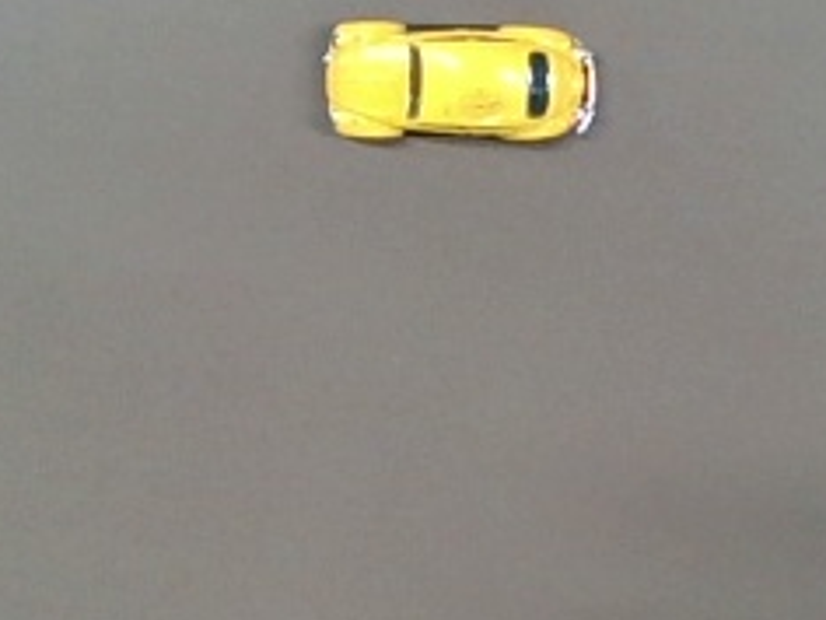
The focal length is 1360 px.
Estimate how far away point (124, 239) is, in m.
0.597
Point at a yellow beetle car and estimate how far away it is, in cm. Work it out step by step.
Position in the image: (397, 78)
Edges: (326, 79), (592, 85)
Size in the image = √((592 - 326)² + (85 - 79)²) = 266 px
Actual size ≈ 10.7 cm
Depth = focal length × actual size / size in the image = 1360 × 10.7 / 266 = 54.7 cm
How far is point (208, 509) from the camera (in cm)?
61.7
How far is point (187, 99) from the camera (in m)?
0.585
